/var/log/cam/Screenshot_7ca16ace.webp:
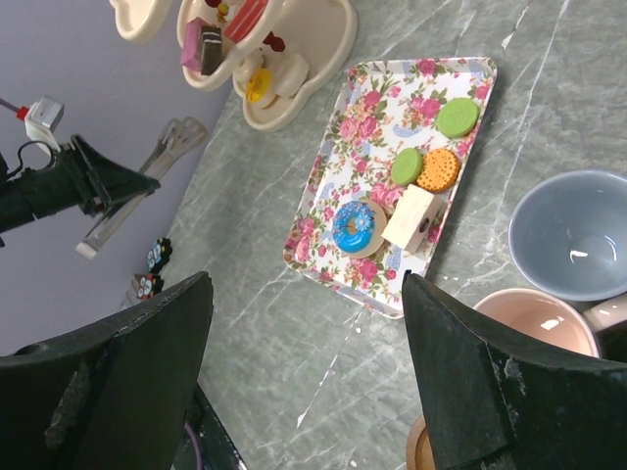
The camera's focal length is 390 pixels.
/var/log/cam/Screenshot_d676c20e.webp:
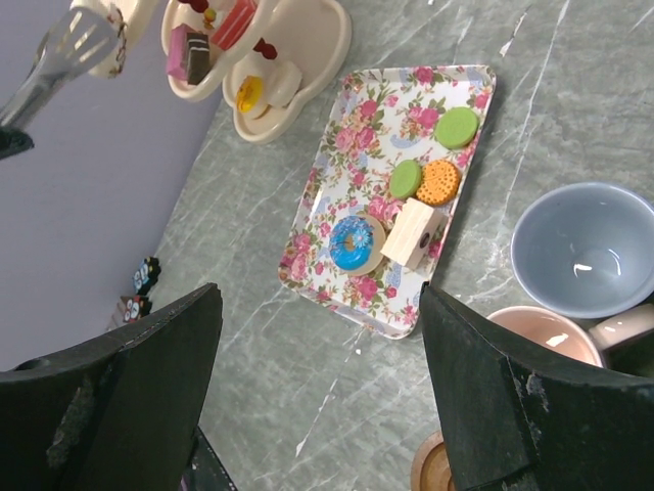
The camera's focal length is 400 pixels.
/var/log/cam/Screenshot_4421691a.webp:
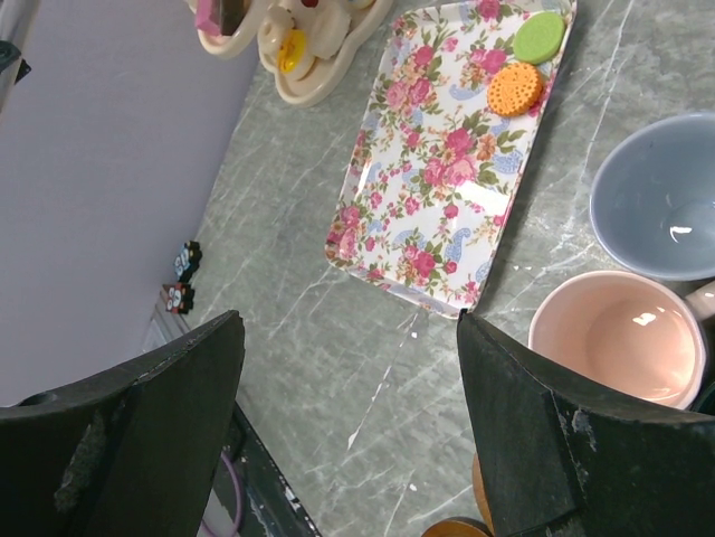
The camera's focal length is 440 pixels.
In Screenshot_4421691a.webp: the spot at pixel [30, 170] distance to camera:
64cm
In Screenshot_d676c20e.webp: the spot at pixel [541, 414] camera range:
6cm
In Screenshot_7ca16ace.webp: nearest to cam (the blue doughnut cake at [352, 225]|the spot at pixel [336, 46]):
The blue doughnut cake at [352, 225]
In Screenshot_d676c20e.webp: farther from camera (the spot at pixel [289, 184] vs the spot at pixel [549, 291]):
The spot at pixel [289, 184]
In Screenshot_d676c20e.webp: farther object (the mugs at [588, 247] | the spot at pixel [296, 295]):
The spot at pixel [296, 295]
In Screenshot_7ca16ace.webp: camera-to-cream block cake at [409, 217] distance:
40cm
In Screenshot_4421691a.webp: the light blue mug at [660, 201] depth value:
27cm
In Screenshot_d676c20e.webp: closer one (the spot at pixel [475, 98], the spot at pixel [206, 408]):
The spot at pixel [475, 98]
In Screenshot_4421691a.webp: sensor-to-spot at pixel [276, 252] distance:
62cm
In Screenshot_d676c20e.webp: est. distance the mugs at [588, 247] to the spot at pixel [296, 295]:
34cm
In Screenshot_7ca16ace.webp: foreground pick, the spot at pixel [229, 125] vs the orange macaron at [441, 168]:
The orange macaron at [441, 168]
